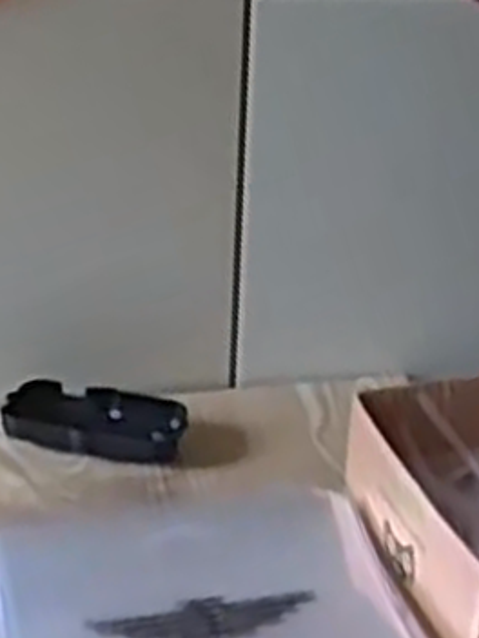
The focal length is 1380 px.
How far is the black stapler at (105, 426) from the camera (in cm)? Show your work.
Edges: (2, 405), (182, 438)
Physical size ~ 11.2 cm
Size in the image = sqrt((182 - 2)**2 + (438 - 405)**2) = 183 px
Depth = focal length * physical size / size in the image = 1380 * 11.2 / 183 = 84.5 cm
